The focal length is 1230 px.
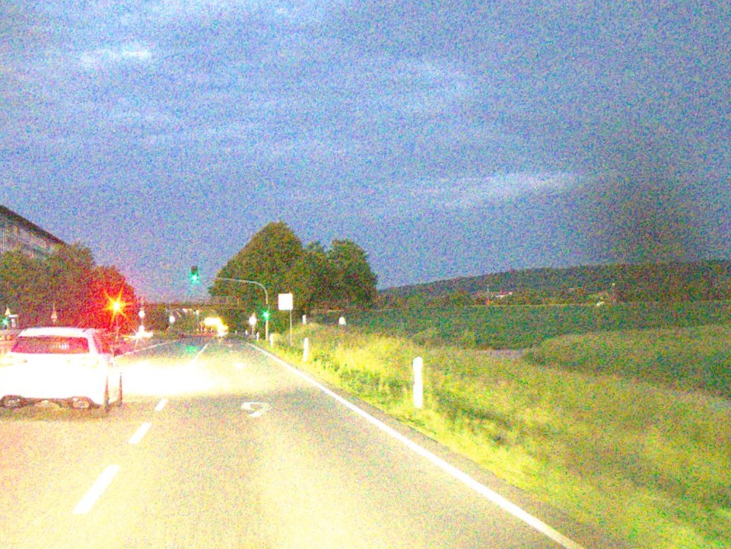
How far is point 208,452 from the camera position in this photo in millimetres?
14752

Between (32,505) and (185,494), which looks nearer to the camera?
(32,505)

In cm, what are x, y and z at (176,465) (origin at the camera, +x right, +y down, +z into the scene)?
(-206, 199, 1328)

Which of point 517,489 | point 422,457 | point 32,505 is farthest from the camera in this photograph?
point 422,457

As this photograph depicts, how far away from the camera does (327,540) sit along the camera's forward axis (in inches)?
347

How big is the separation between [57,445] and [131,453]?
1402 millimetres

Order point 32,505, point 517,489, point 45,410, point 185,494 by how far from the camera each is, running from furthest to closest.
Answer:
point 45,410 > point 517,489 > point 185,494 > point 32,505

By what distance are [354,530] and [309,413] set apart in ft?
39.7

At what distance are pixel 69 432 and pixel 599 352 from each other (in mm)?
26437

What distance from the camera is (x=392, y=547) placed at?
8.60 meters

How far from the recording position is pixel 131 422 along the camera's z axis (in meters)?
18.8

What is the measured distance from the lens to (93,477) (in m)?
12.1

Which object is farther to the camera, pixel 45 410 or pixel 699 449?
pixel 45 410

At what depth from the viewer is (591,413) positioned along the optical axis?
74.3 ft

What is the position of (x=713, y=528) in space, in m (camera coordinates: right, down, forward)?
(2.60, 1.83, 9.47)

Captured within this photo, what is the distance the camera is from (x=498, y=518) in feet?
32.8

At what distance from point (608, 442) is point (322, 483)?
6.78 meters

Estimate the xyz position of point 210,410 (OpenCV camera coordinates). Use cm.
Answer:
(-279, 233, 2196)

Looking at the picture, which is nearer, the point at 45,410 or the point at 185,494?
the point at 185,494

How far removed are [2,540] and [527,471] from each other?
6187 mm

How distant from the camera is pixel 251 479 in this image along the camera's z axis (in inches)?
482

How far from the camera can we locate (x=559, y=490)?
11146 mm

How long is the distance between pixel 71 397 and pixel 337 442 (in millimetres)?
4371
